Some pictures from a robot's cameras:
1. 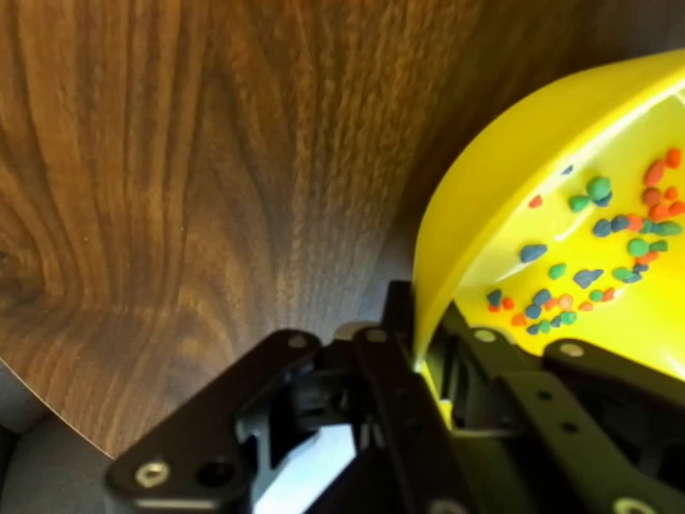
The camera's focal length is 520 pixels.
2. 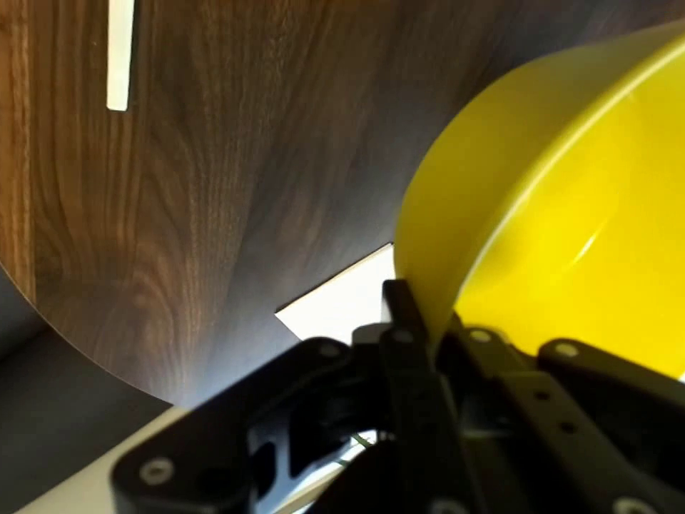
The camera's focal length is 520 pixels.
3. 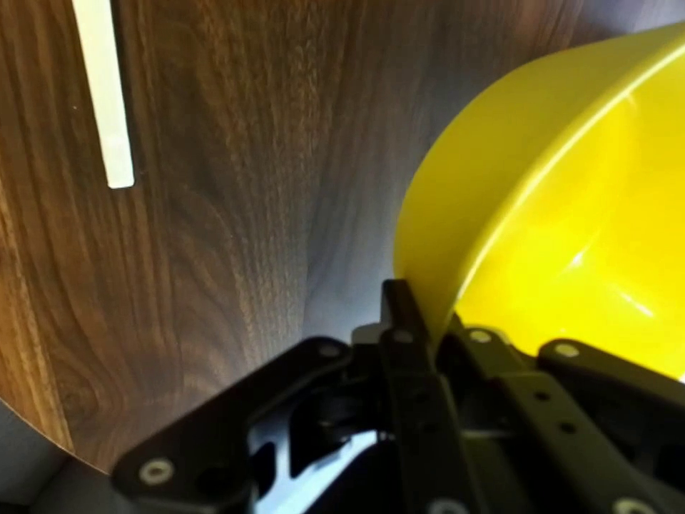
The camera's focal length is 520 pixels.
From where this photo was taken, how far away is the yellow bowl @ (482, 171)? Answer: 0.135 m
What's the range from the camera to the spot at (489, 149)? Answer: 0.138 m
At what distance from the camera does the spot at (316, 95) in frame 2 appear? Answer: 0.334 m
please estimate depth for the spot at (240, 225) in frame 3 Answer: 0.264 m
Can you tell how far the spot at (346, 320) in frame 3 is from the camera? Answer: 0.339 m
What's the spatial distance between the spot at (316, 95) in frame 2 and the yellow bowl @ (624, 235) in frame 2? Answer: 0.196 m
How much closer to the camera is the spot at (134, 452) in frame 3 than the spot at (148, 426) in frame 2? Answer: 1.172 m
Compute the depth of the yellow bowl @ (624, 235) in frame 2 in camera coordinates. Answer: 0.230 m
